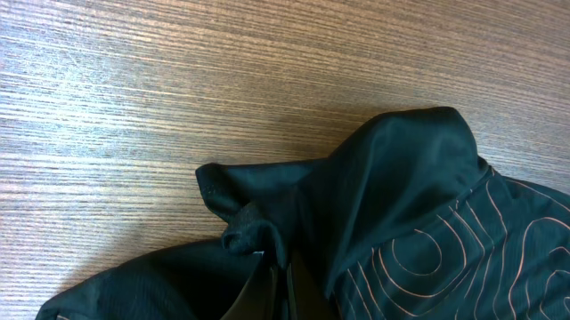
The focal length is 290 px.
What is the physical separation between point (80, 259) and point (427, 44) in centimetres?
22.4

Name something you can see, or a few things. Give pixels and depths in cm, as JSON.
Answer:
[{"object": "black fabric", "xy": [419, 204], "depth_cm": 15.5}]

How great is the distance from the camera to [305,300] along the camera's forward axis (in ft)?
0.201

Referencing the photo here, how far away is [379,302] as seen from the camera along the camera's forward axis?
0.517 ft

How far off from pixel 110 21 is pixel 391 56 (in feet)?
0.490

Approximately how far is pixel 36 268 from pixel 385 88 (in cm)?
20.4

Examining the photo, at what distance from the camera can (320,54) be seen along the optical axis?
160 millimetres

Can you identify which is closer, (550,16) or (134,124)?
(134,124)

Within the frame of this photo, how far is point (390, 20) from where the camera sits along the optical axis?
6.62 inches

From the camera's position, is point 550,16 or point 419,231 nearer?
point 419,231

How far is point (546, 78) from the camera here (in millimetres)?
198

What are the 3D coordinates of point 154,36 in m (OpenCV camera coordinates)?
(-0.064, -0.061, 0.140)

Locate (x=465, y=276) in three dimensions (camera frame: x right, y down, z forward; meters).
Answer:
(0.108, 0.070, 0.172)

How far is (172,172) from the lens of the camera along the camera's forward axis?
0.483ft

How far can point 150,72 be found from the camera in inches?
5.57

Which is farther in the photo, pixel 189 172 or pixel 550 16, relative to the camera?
pixel 550 16

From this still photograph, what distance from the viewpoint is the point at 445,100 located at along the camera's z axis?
0.593ft

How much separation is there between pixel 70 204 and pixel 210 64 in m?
0.096
